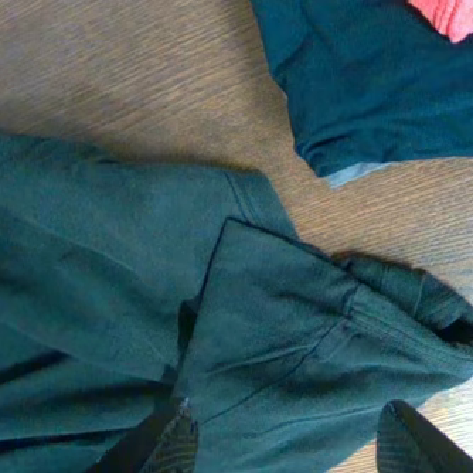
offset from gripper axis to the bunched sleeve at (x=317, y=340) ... right 0.7 inches / down 3.6 inches
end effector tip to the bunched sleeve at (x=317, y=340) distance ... 7.3 inches
